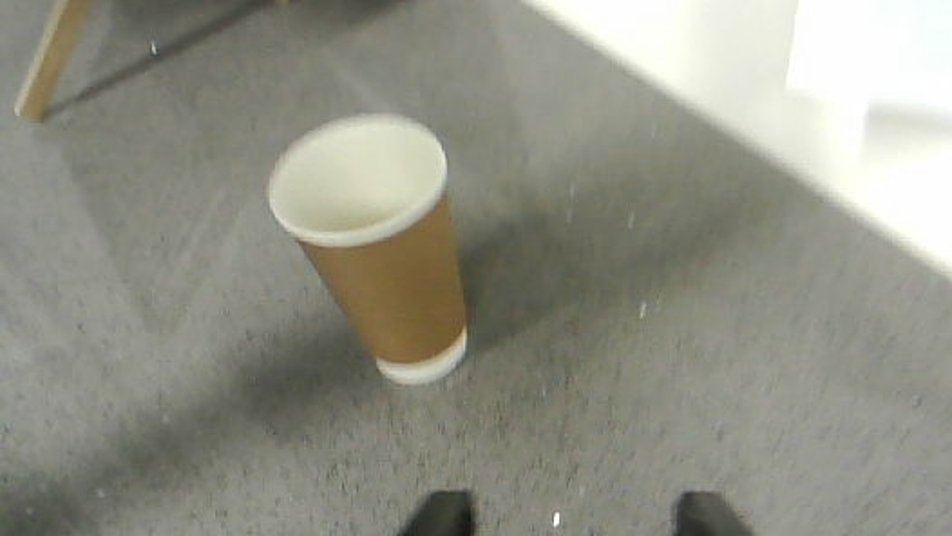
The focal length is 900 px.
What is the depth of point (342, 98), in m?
0.734
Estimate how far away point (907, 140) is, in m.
0.505
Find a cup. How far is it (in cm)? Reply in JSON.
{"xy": [359, 185], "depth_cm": 48.6}
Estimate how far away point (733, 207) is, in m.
0.619
